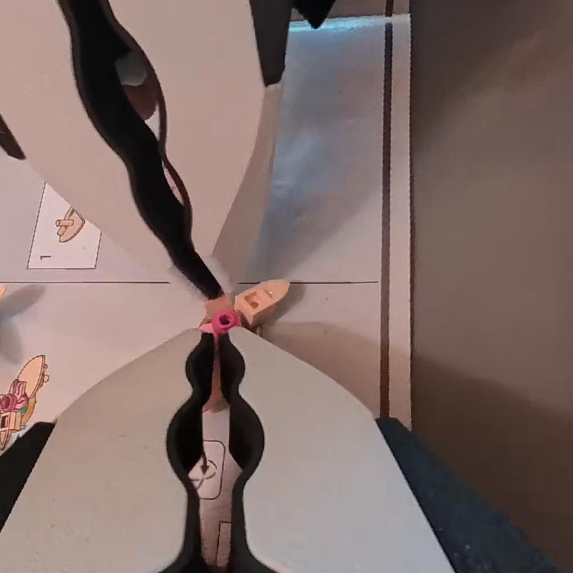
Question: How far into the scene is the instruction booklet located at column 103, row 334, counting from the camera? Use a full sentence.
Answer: The depth of the instruction booklet located at column 103, row 334 is 160 millimeters.

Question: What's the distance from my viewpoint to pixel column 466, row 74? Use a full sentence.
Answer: By my estimate, pixel column 466, row 74 is 191 millimeters from the camera.

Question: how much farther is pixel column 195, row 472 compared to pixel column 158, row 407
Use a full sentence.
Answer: The distance from the camera to pixel column 195, row 472 minus the distance to pixel column 158, row 407 comes out to 46 millimeters.

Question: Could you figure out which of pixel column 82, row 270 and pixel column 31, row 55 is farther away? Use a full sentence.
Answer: Depth comparison of pixel column 82, row 270 and pixel column 31, row 55: the farther is pixel column 82, row 270.

